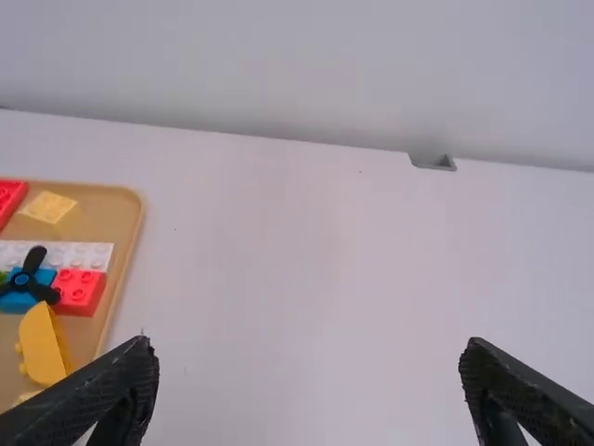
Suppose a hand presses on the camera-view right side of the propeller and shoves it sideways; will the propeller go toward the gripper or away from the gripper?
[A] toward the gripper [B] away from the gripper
[B] away from the gripper
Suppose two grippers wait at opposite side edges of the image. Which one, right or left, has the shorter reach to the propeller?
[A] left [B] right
[A] left
